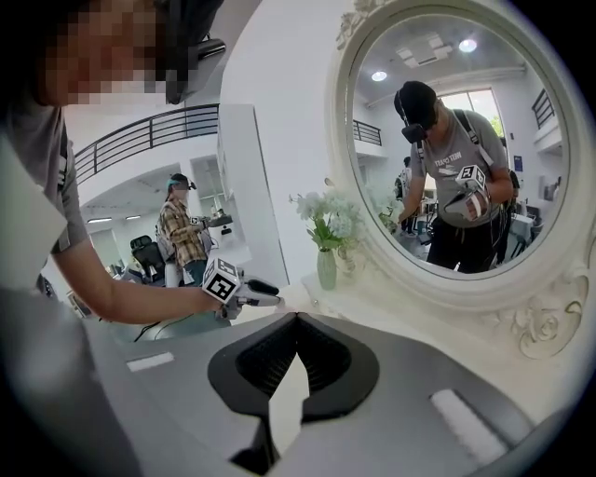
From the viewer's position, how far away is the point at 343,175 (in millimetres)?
334

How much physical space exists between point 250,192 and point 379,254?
0.926 metres

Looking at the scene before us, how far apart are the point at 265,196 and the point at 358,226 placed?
876mm

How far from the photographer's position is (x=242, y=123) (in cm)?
82.5

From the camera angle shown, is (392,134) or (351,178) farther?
(351,178)

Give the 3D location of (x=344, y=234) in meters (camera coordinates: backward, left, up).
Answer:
(-0.267, -0.090, 0.008)

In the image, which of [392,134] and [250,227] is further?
[250,227]

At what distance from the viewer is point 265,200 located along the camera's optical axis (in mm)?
1022

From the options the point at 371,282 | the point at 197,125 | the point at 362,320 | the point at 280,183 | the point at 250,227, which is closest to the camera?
the point at 362,320

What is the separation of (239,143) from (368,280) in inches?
44.31

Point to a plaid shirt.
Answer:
[181,232]

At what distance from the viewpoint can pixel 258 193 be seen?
98.9cm

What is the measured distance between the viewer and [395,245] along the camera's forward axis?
0.921ft

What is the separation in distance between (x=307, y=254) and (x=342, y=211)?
1.730 feet

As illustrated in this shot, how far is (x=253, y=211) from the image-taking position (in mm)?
1001

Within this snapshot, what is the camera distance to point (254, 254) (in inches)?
42.02

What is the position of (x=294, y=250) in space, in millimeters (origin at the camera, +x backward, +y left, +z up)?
(-927, 23, -78)

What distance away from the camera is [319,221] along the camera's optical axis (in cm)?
31.0
